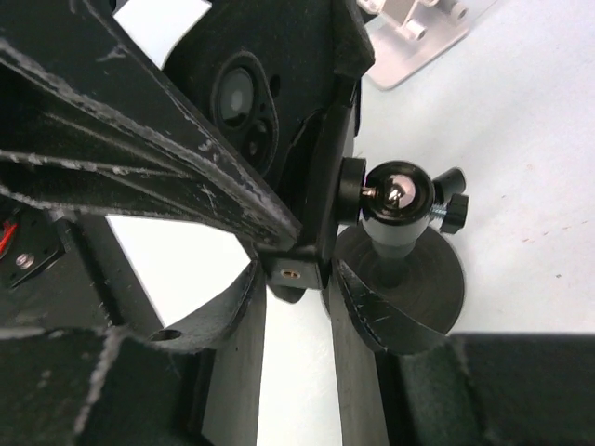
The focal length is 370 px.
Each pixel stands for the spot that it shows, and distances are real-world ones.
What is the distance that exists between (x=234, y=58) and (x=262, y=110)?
19 millimetres

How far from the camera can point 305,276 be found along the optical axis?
125mm

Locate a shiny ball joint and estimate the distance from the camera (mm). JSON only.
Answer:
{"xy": [395, 199], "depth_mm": 137}

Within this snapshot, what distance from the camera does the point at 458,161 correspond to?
1.042 ft

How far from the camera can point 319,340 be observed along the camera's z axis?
0.070 m

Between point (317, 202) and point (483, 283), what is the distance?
8.48 inches

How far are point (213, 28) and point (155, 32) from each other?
17.69 inches

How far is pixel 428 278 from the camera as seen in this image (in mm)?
280

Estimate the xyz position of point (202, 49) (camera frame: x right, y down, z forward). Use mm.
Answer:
(-23, -41, 83)

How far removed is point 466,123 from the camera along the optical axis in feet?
1.077

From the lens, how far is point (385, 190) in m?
0.138

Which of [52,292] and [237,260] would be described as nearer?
[237,260]

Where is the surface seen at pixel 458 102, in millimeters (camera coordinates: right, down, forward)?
(147, -115, 337)

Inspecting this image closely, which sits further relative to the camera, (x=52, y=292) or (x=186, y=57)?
(x=52, y=292)

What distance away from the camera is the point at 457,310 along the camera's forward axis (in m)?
0.269

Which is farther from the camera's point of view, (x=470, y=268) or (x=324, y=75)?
(x=470, y=268)

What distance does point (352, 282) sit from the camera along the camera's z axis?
116mm
